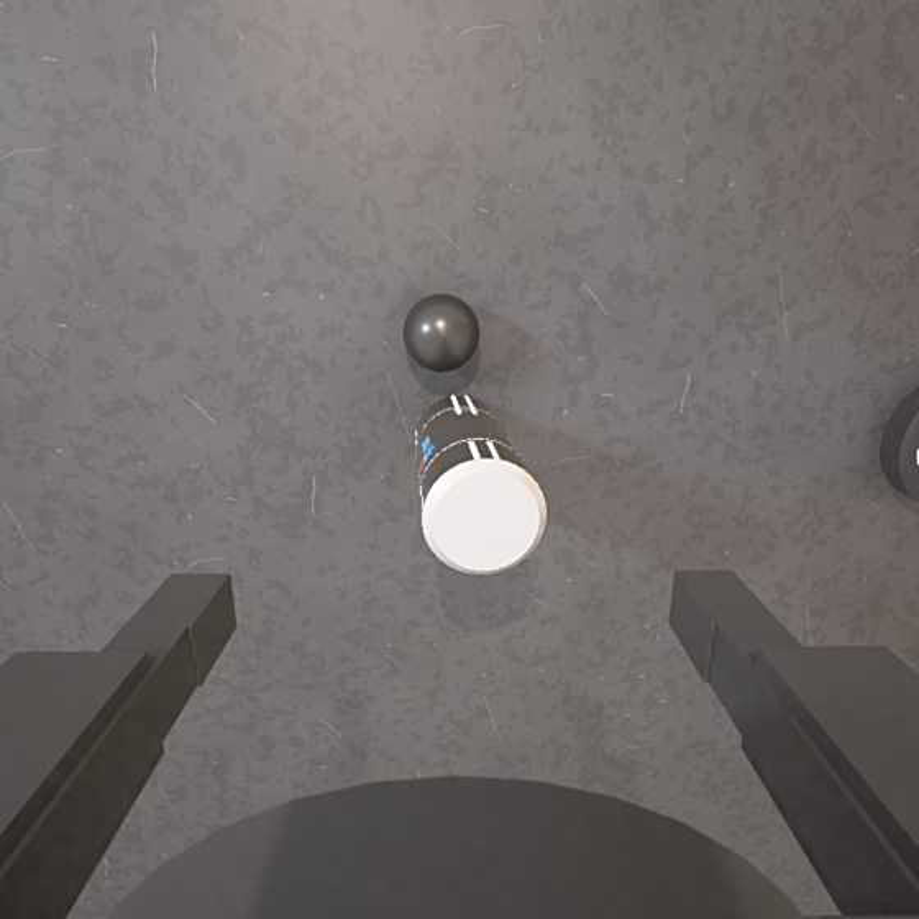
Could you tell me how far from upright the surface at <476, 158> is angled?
90°
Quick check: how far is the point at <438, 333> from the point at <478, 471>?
10 centimetres
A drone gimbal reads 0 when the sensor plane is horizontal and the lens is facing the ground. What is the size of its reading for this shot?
19°
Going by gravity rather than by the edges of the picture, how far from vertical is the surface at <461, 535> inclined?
90°
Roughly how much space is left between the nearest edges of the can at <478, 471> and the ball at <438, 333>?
2 centimetres
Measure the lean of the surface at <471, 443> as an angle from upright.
0°
